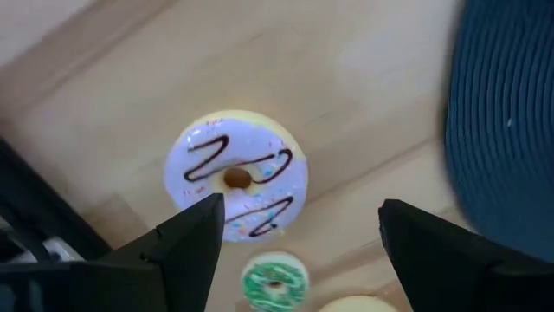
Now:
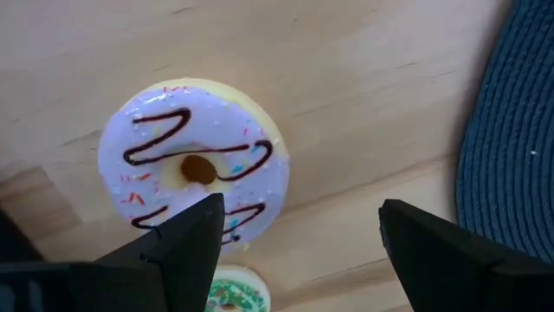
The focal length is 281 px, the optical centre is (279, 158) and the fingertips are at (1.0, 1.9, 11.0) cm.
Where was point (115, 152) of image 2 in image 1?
[178, 174]
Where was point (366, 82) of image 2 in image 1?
[357, 90]
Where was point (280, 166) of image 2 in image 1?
[299, 166]
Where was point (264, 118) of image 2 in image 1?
[282, 132]
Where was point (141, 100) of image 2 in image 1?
[192, 134]
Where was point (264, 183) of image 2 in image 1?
[290, 181]
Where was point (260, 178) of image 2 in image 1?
[286, 178]
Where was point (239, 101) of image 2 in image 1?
[262, 123]
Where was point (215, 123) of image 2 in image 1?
[247, 142]
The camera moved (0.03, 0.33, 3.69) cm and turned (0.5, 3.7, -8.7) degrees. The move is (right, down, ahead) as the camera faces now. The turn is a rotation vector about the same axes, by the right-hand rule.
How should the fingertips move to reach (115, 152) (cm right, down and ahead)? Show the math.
Same point in image 1: (178, 174)
Lens distortion: small
Corrected for the turn = (178, 174) rotated by (-0.5, -3.7, 8.7) degrees = (156, 160)
Parallax in x = 156 - 115 = 41 px
Pixels from centre = 156 - 279 = -123 px
Depth = (focal length * move right - pixels from centre * move ahead) / parallax = (281 * 0.03 - (-123) * 3.69) / 41 = (8.43 - (-453.87)) / 41 = 462.3 / 41 = 11.3 cm
Right of the camera = (x - centre x) * depth / focal length = (115 - 279) * 11.3 / 281 = -6.6 cm
Down from the camera = (y - centre y) * depth / focal length = (152 - 158) * 11.3 / 281 = -0.2 cm
From the fingertips = (right, down, depth) - fingertips = (-6.6, -0.2, 11.3) - (1.0, 1.9, 11.0) = (-7.6, -2.1, 0.3) cm
Between the fingers? no
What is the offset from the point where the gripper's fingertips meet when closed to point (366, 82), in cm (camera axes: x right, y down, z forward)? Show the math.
Same point in image 1: (357, 90)
Lens distortion: small
Corrected for the turn = (357, 90) rotated by (-0.5, -3.7, 8.7) degrees = (347, 105)
Parallax in y = 105 - 82 = 23 px
Pixels from centre = 105 - 158 = -53 px
Depth = (focal length * move down - pixels from centre * move ahead) / parallax = (281 * 0.33 - (-53) * 3.69) / 23 = (92.73 - (-195.57)) / 23 = 288.3 / 23 = 12.5 cm
Right of the camera = (x - centre x) * depth / focal length = (366 - 279) * 12.5 / 281 = 3.9 cm
Down from the camera = (y - centre y) * depth / focal length = (82 - 158) * 12.5 / 281 = -3.4 cm
From the fingertips = (right, down, depth) - fingertips = (3.9, -3.4, 12.5) - (1.0, 1.9, 11.0) = (2.9, -5.3, 1.5) cm
Between the fingers? no
